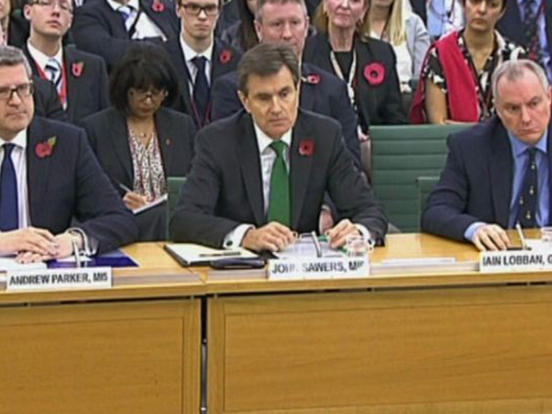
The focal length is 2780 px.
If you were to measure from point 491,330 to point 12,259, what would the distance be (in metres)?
1.41

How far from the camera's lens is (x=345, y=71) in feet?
41.6

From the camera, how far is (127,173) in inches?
453

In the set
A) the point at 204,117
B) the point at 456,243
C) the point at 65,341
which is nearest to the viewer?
the point at 65,341

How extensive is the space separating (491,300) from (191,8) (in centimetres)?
483

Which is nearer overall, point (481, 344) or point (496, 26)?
point (481, 344)

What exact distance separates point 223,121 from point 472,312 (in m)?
1.81

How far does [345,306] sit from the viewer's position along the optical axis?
308 inches

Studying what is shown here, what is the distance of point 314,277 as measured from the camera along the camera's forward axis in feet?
25.5

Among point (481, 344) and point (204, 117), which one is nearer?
point (481, 344)

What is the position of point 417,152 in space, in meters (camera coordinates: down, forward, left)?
(-0.22, 11.45, -0.58)

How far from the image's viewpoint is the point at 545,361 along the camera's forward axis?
316 inches

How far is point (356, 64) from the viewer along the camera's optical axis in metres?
12.7

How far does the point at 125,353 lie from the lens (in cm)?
760

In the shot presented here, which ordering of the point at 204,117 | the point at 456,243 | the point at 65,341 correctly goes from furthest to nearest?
the point at 204,117, the point at 456,243, the point at 65,341

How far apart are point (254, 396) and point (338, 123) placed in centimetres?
224

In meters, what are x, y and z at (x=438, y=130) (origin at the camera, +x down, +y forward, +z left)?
(-0.31, 11.44, -0.67)

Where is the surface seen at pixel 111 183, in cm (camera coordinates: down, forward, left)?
(-9, 1069, 63)

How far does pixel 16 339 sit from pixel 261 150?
2.14 metres

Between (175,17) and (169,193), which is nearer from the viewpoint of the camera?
(169,193)

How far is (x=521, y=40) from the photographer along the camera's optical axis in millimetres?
13567

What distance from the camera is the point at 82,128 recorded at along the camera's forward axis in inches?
411

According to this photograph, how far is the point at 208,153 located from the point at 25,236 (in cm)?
134
